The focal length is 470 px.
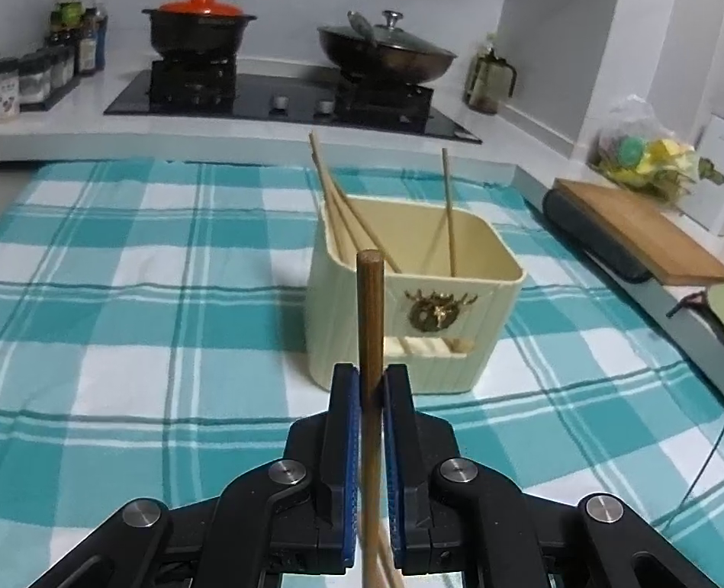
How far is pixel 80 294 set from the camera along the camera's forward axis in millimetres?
413

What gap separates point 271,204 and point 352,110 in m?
0.408

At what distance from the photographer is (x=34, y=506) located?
235 millimetres

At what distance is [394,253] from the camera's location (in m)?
0.451

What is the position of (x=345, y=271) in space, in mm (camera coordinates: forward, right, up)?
(324, -12, 15)

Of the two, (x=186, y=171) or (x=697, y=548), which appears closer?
(x=697, y=548)

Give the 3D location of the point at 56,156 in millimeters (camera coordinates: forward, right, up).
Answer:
(618, -494, 211)

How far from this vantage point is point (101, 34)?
91.3 centimetres

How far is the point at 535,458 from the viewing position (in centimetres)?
36.3

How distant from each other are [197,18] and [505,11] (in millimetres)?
923

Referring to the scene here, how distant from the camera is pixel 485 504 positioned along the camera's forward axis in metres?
0.067

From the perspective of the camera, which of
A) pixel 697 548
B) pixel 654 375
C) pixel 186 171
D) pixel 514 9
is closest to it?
pixel 697 548

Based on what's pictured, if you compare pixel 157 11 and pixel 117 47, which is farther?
pixel 117 47

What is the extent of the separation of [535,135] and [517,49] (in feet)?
0.943

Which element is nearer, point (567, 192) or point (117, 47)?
point (567, 192)

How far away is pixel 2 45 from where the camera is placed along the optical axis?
0.599 m

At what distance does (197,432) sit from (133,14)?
1139mm

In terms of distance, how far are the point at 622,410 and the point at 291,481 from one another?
0.456m

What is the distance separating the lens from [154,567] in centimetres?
5.5

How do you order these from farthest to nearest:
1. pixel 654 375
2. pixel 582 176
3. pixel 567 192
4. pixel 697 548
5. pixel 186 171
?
1. pixel 582 176
2. pixel 567 192
3. pixel 186 171
4. pixel 654 375
5. pixel 697 548

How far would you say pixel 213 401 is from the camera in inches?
13.91

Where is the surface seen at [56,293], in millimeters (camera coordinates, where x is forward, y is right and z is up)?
(404, -309, -5)

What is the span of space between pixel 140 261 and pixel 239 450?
0.264 meters
